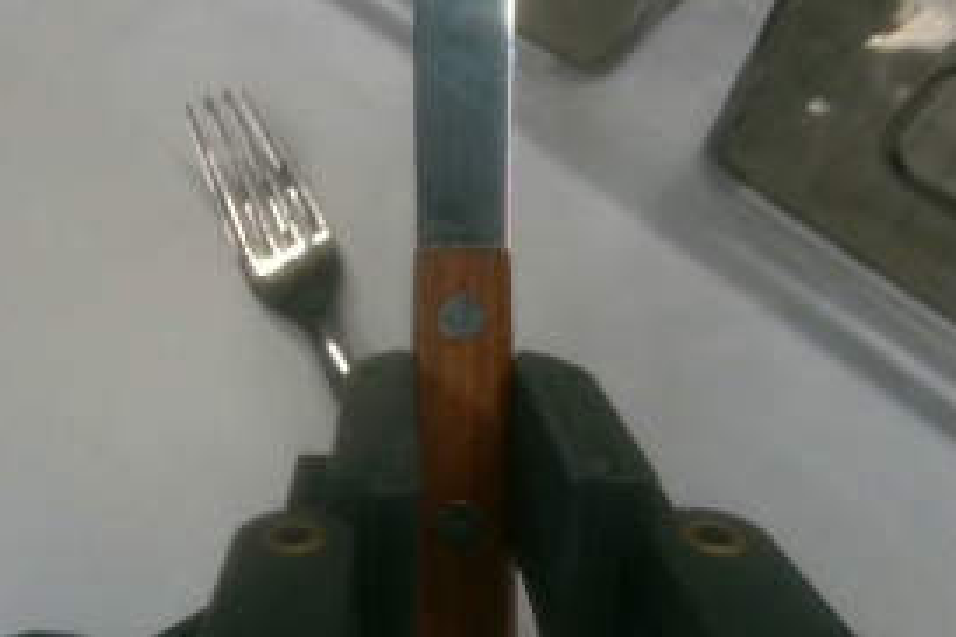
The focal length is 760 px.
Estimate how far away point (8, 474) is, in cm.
17.8
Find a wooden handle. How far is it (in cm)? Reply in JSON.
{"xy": [460, 400], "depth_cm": 8.7}
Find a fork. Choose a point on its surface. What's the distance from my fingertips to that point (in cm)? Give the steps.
Where the fingertips would meet: pixel (454, 405), depth: about 11.2 cm
Fork: pixel (260, 208), depth: about 19.9 cm
Ahead = object depth - fingertip depth = 19.9 - 11.2 = 8.7 cm
Right of the fingertips: about -4.4 cm
Down from the fingertips: about -4.6 cm
Distance = sqrt(ahead^2 + right^2 + down^2) = sqrt(8.7^2 + (-4.4)^2 + (-4.6)^2) = 10.8 cm
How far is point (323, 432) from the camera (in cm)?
17.7
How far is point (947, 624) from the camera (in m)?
0.155
